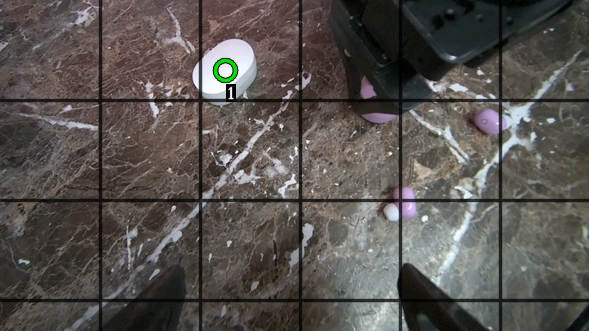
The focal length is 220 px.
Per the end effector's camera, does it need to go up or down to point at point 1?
up

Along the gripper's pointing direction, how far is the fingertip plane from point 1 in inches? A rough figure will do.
5 inches

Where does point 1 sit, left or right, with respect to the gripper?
left

